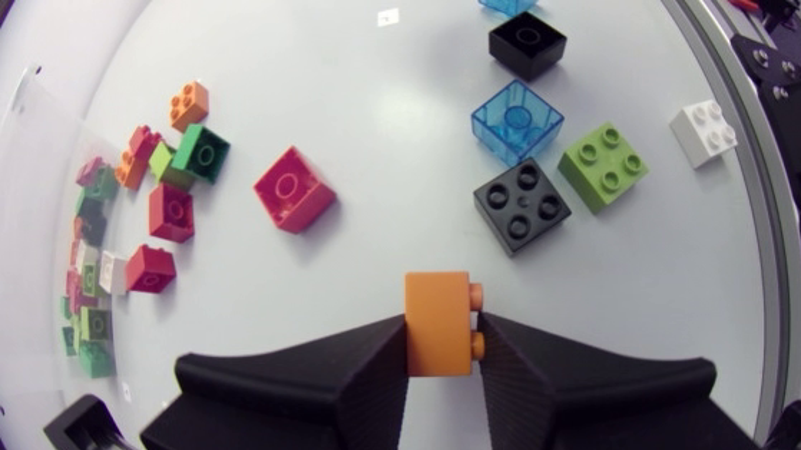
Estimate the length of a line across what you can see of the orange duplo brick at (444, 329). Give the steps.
Real size ≈ 3.2 cm
Edges: (442, 273), (446, 376)
Size in pixels = sqrt((446 - 442)^2 + (376 - 273)^2) = 103 px
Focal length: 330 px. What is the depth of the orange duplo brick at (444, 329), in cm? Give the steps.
Depth = focal length * real size / size in pixels = 330 * 3.2 / 103 = 10.3 cm
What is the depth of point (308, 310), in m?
0.156
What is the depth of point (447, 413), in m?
0.138
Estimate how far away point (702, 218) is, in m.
0.140
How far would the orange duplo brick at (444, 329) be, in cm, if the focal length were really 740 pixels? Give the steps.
Depth = focal length * real size / size in pixels = 740 * 3.2 / 103 = 23.0 cm
